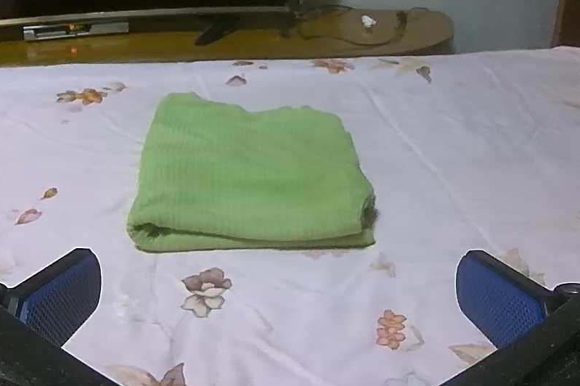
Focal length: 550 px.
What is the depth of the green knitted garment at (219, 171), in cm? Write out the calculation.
Physical span: about 22.8 cm
Opposite edges: (138, 173), (362, 168)
Span in pixels = sqrt((362 - 138)^2 + (173 - 168)^2) = 224 px
Distance from the camera = focal length * physical span / span in pixels = 550 * 22.8 / 224 = 56.0 cm
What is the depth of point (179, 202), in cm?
48.3
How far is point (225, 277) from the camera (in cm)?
42.1
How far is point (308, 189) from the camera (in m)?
0.53
